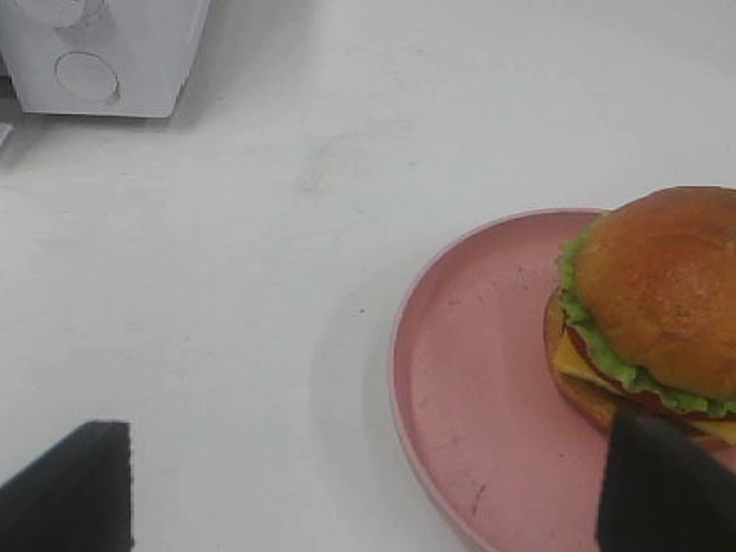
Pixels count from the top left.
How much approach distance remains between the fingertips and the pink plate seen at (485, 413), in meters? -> The pink plate seen at (485, 413): 0.238m.
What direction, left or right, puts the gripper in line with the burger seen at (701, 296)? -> I'm going with right.
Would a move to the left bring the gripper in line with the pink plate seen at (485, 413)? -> no
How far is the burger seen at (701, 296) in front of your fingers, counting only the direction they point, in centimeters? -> The burger seen at (701, 296) is 19.0cm ahead.
